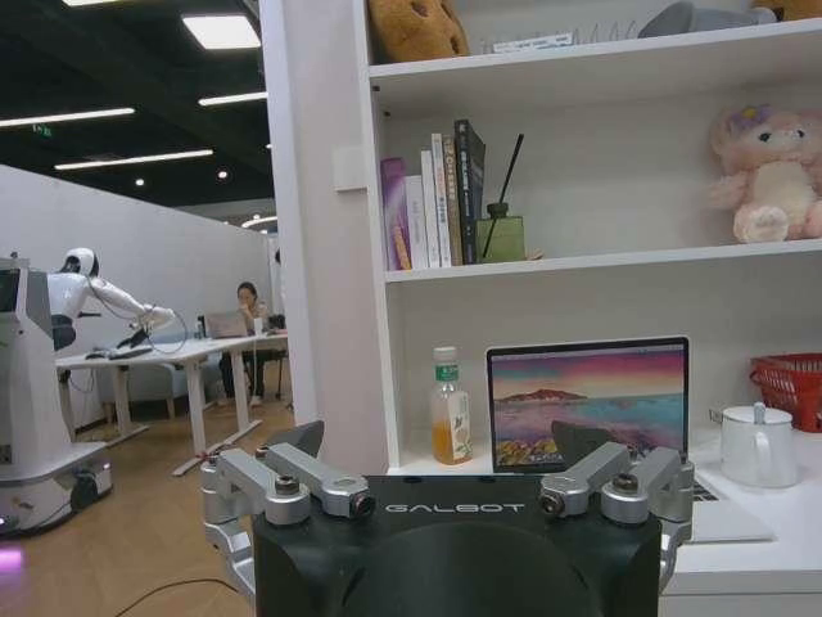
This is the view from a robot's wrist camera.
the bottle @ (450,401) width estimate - 6.6 centimeters
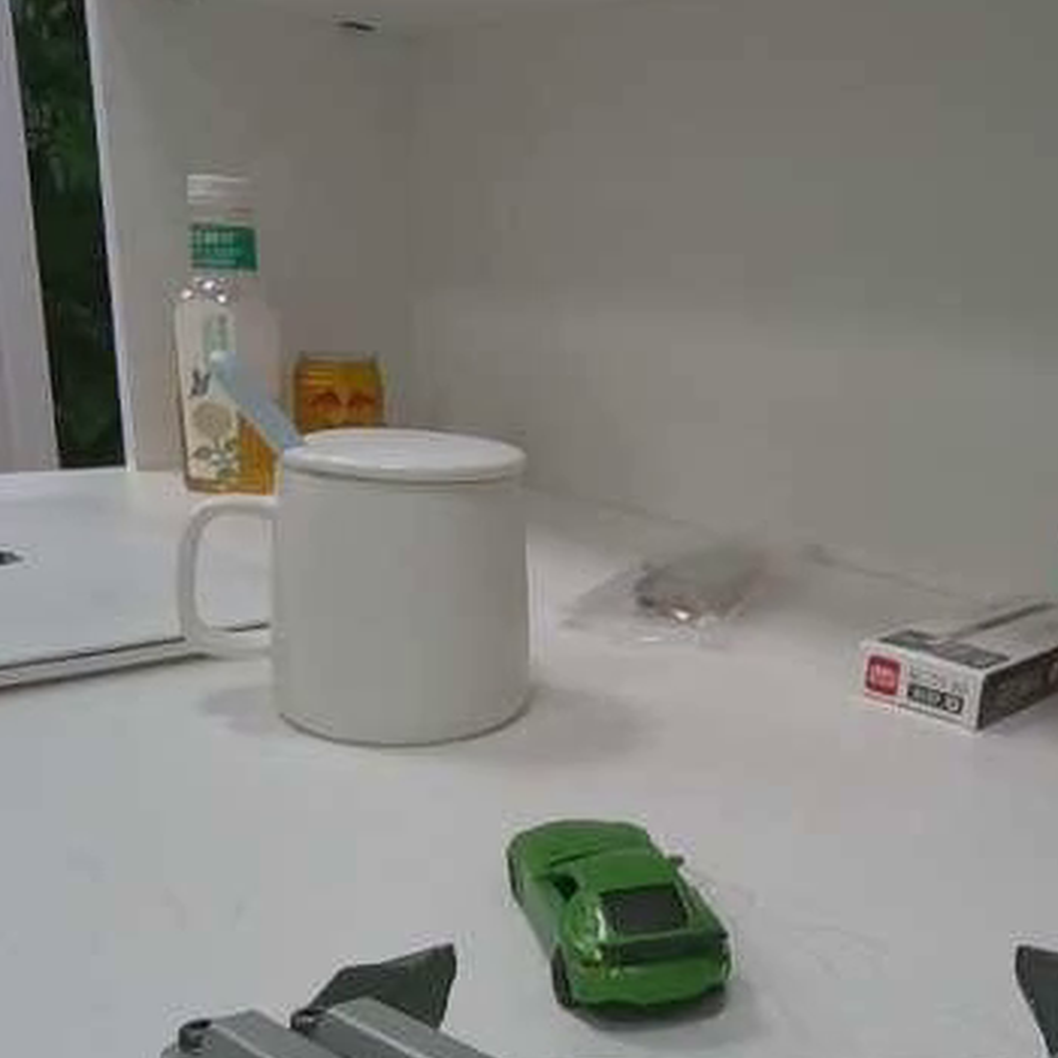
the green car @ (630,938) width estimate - 3.4 centimeters
